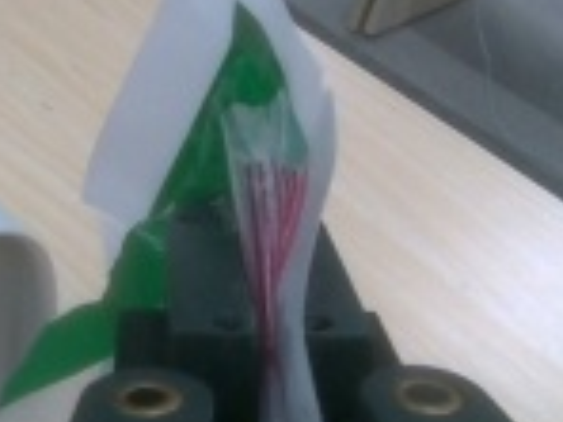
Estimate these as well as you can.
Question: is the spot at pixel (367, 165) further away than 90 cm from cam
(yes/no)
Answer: No

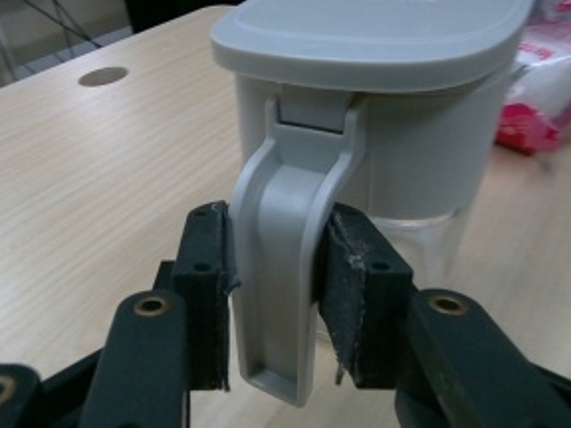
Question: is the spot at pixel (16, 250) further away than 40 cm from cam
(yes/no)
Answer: No

